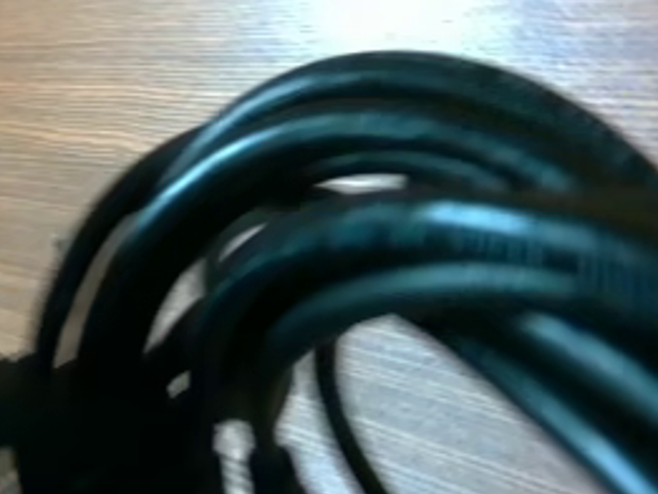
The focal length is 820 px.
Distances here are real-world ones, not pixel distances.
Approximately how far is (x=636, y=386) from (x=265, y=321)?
0.041m

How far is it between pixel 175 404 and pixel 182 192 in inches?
1.17

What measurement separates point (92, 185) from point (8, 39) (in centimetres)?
12.2

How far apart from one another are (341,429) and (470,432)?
51 millimetres

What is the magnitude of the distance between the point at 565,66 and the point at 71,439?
21.5cm

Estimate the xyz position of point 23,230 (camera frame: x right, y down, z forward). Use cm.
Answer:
(-17.7, -1.0, 45.4)

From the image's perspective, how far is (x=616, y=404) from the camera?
0.297 feet

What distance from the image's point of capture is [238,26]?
1.165 feet

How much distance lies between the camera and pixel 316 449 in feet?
1.089

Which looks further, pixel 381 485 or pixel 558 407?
pixel 381 485

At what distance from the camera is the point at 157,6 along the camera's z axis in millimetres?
384

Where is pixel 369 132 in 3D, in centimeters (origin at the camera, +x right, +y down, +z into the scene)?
(0.4, -1.3, 10.0)

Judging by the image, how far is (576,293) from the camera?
0.279 feet

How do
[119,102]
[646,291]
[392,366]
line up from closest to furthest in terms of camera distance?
1. [646,291]
2. [392,366]
3. [119,102]

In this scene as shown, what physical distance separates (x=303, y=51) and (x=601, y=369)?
26.3cm

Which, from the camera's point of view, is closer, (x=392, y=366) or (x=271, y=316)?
(x=271, y=316)

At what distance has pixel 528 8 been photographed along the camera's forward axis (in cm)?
28.3

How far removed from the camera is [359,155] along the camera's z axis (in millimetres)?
102

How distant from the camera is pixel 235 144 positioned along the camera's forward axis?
0.345 ft

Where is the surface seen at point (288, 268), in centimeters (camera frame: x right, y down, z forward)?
(-0.5, 0.3, 10.0)

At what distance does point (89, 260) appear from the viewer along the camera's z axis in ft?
0.383

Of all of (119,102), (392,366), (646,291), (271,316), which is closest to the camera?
(646,291)
